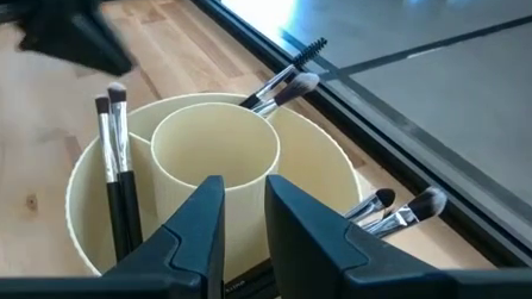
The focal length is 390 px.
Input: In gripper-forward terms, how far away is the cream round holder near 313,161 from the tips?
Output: 11.3 cm
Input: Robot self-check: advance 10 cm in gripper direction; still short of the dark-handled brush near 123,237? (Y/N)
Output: N
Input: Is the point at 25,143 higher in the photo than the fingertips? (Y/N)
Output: Y
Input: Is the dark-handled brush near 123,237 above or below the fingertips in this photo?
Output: below
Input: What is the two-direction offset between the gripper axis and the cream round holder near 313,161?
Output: right 4.8 cm; down 4.4 cm
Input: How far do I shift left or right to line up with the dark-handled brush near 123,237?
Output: left 5.6 cm
